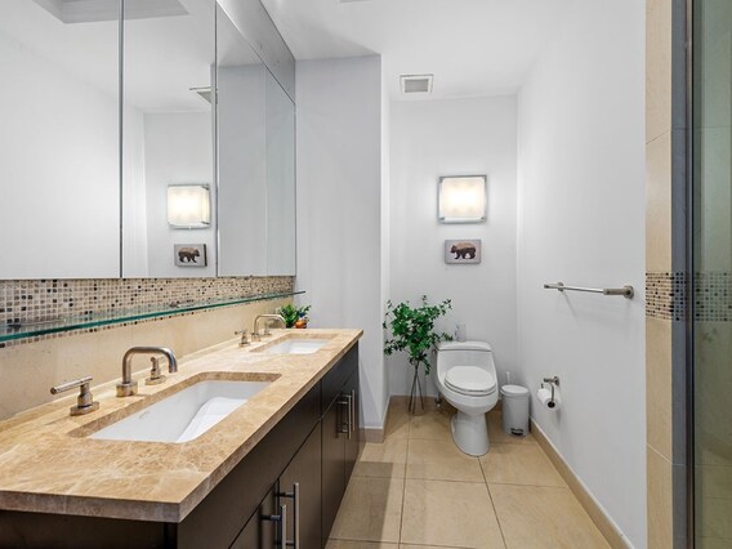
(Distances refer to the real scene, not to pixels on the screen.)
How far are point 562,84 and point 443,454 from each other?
2409 millimetres

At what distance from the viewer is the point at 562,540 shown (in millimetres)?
1565

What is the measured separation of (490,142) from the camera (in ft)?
9.89

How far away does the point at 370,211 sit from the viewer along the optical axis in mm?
2517

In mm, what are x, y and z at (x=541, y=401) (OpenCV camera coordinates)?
(1070, 769, 2099)

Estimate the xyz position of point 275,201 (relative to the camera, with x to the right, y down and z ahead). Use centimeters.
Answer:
(-58, -47, 233)

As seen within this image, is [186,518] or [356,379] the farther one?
[356,379]

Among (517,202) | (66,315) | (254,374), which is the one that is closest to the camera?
(66,315)

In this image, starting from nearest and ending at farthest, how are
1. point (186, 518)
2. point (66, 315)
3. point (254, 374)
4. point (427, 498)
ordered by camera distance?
point (186, 518) → point (66, 315) → point (254, 374) → point (427, 498)

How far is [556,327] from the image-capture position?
2137mm

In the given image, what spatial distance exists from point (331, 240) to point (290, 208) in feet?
1.21

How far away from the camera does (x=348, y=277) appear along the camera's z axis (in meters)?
2.55

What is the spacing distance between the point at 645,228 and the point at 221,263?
1.82 metres

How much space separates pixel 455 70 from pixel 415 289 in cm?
175

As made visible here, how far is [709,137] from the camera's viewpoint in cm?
109

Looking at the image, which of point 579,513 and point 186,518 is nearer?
point 186,518

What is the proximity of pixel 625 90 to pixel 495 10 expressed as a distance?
1.06 metres

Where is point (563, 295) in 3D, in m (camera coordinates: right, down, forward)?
(1.16, 0.12, 2.03)

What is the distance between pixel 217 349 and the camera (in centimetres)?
170

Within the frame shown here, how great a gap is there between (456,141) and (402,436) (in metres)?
2.45

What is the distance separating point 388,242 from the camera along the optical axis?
2.97m

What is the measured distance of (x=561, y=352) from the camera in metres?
2.05
